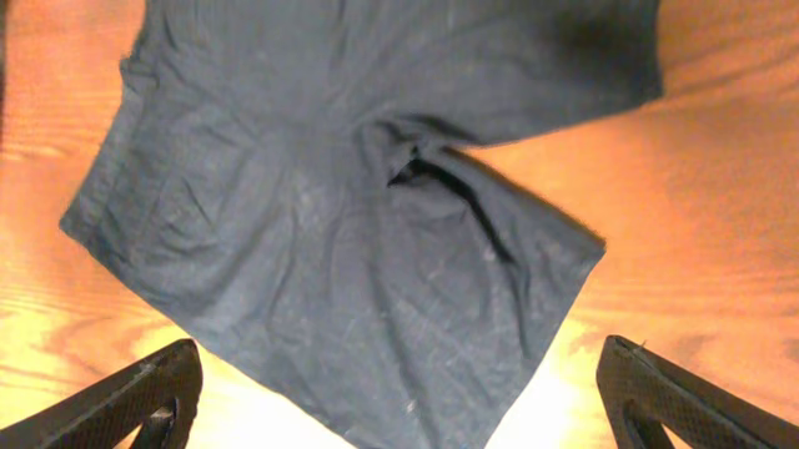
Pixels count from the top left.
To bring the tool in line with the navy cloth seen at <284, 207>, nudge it left.
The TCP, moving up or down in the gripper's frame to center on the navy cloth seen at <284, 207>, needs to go 8.0 cm down.
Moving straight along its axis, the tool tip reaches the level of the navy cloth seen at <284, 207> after 29.3 cm.
